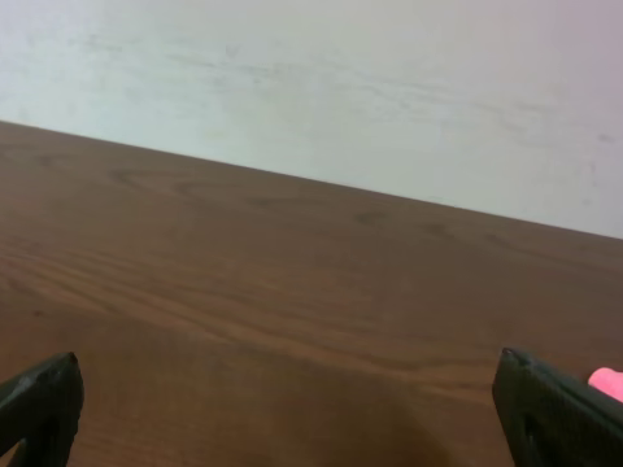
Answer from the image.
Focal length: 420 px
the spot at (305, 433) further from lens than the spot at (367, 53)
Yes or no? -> no
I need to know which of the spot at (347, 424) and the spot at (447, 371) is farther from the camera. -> the spot at (447, 371)
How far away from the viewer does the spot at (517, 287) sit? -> roughly 0.453 m
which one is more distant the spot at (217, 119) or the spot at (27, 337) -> the spot at (217, 119)
